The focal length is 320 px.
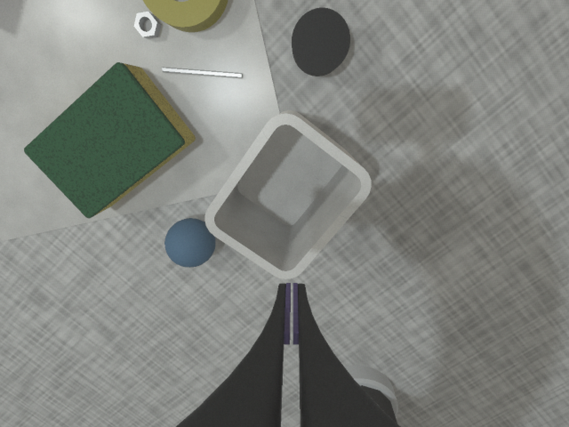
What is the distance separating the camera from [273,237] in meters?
0.258

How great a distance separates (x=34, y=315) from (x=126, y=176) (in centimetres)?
22.5

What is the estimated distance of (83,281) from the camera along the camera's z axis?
334mm

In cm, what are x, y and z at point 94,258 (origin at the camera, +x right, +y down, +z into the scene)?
(-19.3, 4.6, 32.4)

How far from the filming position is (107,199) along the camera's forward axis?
0.265 metres

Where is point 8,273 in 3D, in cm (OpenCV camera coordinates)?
(-29.0, 6.3, 33.4)

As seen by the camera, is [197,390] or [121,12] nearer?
[121,12]

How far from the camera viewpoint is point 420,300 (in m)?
0.325

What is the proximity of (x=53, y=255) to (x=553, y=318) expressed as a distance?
514mm

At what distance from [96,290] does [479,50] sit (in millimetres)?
418

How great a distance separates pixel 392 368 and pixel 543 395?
0.572 ft

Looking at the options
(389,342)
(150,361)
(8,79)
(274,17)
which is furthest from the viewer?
(150,361)

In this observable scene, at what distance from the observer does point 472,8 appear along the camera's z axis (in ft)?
0.788

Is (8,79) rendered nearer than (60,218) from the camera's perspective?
Yes

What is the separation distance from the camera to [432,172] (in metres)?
0.282

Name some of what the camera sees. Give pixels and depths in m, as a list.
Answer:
- sponge [109,140]: 0.248 m
- nut [140,25]: 0.247 m
- ball [189,243]: 0.267 m
- cap [320,41]: 0.227 m
- bin [287,196]: 0.290 m

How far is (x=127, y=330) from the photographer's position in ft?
1.156

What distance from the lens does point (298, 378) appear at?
365 mm
